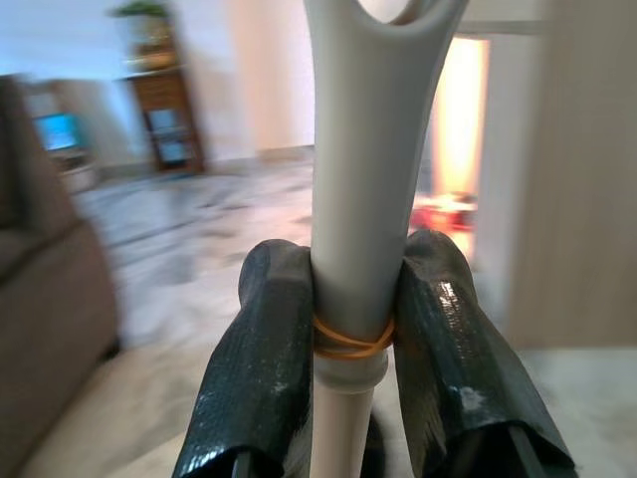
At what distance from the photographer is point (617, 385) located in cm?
100.7

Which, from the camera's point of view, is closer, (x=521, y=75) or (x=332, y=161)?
(x=332, y=161)

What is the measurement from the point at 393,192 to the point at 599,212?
1.025m

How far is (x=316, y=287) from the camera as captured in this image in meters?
0.087

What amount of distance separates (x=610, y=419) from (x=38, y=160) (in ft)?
4.877

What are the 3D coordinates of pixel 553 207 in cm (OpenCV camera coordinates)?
(51.5, -6.2, 90.6)

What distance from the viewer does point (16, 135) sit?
956 mm

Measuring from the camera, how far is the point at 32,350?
90.9 centimetres

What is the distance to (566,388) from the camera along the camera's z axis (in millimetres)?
1019

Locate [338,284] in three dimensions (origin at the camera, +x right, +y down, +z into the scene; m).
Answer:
(0.003, 0.010, 0.082)

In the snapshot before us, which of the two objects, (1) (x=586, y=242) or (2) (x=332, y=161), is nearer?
(2) (x=332, y=161)

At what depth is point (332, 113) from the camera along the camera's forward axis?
0.219 feet

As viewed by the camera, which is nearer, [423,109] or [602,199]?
[423,109]

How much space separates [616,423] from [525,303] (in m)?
0.315

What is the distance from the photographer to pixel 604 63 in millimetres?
811

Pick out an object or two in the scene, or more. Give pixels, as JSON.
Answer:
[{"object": "rubber band", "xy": [350, 344]}]

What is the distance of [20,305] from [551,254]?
1.200 m

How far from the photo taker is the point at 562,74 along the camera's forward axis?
2.715 ft
